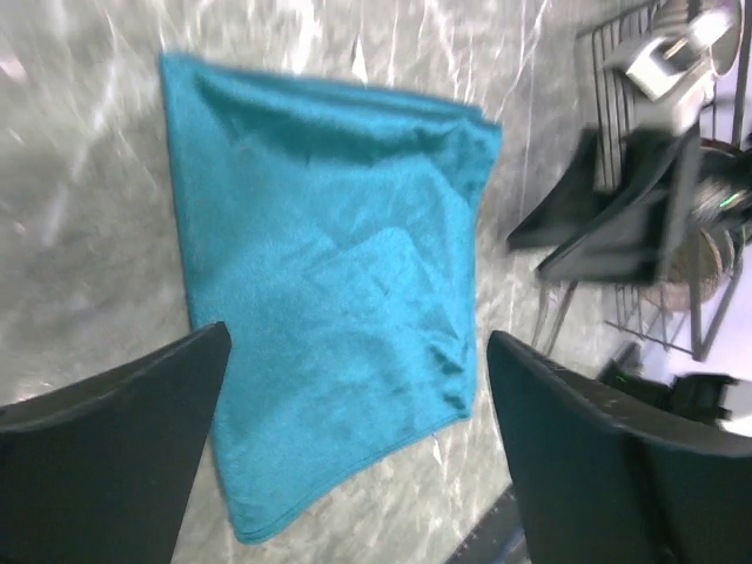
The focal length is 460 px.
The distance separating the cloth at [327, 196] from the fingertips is 0.145 meters.
